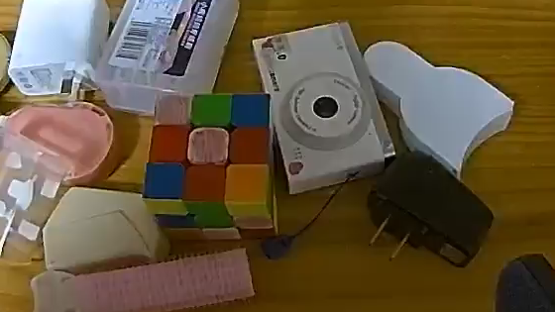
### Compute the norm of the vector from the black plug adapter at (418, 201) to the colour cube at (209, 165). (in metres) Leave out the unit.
0.100

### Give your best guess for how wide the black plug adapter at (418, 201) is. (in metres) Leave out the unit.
0.041

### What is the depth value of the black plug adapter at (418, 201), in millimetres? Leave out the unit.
276

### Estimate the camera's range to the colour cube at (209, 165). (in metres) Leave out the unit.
0.264

